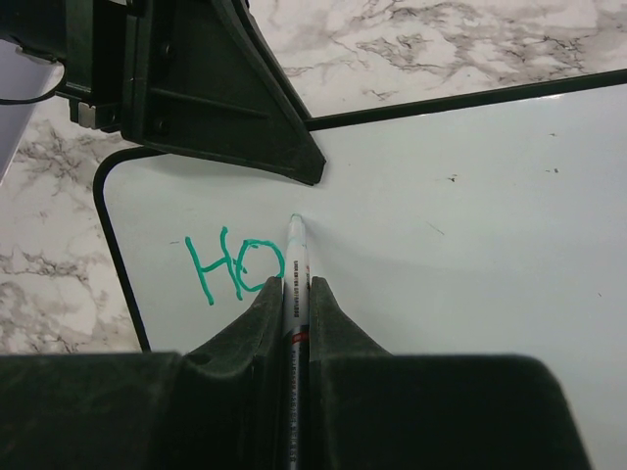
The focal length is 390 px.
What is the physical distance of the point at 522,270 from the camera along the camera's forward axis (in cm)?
17.7

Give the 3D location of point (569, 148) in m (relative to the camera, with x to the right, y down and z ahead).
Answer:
(0.108, -0.038, 0.162)

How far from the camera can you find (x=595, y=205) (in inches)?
6.52

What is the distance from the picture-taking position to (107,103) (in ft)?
0.490

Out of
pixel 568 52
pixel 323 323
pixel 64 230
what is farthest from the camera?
pixel 64 230

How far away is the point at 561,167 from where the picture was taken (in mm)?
164

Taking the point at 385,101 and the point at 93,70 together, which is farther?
the point at 385,101

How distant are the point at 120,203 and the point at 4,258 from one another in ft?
1.173

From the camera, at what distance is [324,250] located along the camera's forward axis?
0.192 m

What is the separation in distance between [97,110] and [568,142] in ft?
0.626

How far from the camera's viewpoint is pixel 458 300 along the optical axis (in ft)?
0.610

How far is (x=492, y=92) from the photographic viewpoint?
160 mm

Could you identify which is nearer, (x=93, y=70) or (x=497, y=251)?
(x=93, y=70)

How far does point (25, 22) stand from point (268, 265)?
0.474 feet

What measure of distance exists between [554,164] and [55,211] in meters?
0.493

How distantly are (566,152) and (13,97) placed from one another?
2.092 ft

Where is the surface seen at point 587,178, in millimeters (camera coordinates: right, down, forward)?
(117, -25, 164)

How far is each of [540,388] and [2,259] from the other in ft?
1.852

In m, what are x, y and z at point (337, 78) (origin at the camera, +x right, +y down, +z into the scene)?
(0.022, -0.162, 0.393)

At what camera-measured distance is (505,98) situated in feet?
0.525

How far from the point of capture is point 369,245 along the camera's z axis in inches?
7.37

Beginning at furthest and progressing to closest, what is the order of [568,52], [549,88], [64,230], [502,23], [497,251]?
[64,230] → [502,23] → [568,52] → [497,251] → [549,88]

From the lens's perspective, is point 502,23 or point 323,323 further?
point 502,23
